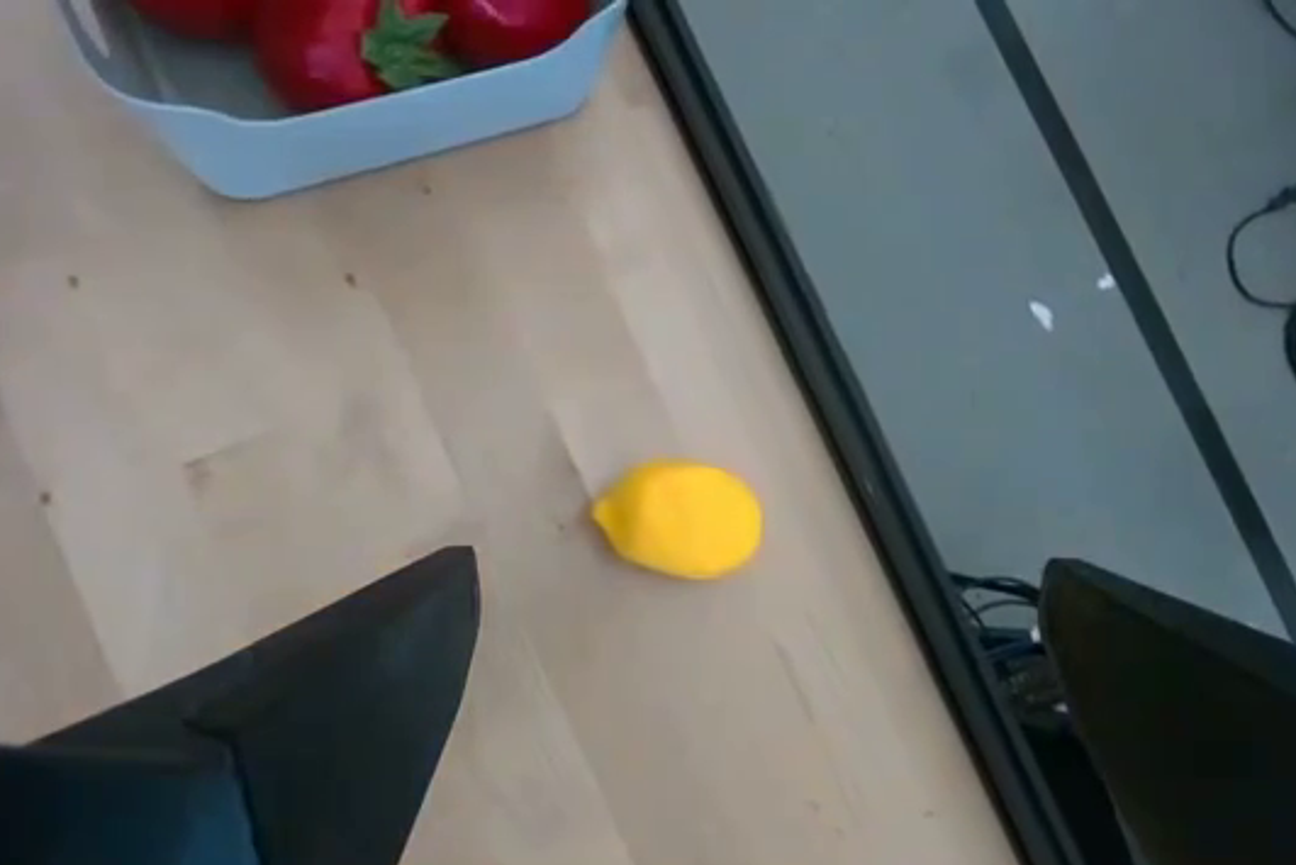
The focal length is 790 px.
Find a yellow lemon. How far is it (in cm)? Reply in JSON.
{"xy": [678, 515], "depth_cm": 30.7}
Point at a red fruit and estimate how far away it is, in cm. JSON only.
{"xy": [342, 49], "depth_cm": 29.0}
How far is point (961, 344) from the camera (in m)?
1.425
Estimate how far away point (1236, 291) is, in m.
1.630
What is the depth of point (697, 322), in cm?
36.8
